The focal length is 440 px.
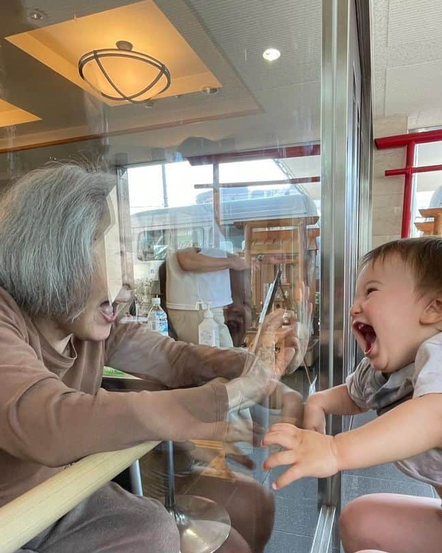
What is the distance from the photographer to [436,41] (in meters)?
3.30

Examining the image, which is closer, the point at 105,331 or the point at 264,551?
the point at 105,331

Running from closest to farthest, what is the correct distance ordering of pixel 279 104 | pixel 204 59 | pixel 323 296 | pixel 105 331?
pixel 105 331 → pixel 204 59 → pixel 279 104 → pixel 323 296

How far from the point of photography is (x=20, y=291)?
27.8 inches

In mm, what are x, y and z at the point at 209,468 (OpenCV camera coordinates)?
(-22, 379, 830)

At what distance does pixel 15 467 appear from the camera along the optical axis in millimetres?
667

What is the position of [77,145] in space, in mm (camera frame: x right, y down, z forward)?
(-217, -193, 729)

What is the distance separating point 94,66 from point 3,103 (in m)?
0.15

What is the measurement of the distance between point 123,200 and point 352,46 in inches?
56.8

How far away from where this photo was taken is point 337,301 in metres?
1.54

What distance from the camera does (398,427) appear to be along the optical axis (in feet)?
2.07

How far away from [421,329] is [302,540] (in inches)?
32.7

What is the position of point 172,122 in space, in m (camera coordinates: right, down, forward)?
(-0.08, -0.26, 0.81)

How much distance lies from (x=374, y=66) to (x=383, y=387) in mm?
3450

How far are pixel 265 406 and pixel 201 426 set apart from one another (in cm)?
27

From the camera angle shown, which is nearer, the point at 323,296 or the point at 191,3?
the point at 191,3

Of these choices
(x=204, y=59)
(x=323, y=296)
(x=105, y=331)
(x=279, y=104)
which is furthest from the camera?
(x=323, y=296)

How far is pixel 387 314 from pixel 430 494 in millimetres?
1513

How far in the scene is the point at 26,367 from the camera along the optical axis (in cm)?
62

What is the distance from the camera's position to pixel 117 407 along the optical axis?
1.96 feet

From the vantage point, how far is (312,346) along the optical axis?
1.43 meters

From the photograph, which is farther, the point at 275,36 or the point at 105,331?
the point at 275,36

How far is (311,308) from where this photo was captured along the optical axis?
1.45m
